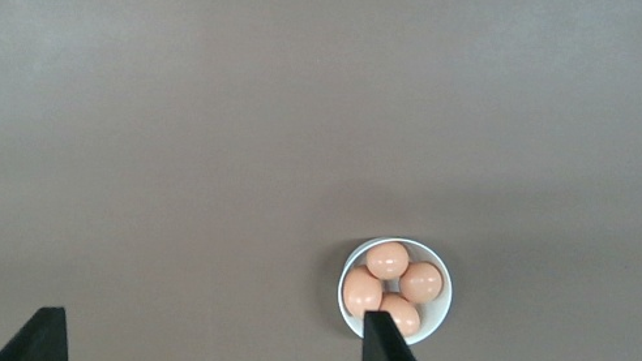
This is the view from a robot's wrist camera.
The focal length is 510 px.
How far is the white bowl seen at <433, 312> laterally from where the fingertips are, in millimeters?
203 right

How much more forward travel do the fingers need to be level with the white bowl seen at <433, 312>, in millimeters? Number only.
342

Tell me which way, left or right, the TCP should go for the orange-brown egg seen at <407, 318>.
right

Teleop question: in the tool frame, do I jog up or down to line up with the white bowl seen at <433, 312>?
down

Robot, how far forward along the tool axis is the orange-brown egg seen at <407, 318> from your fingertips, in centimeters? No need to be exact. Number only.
33

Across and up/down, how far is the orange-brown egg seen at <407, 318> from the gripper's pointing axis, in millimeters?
171 right and 162 down

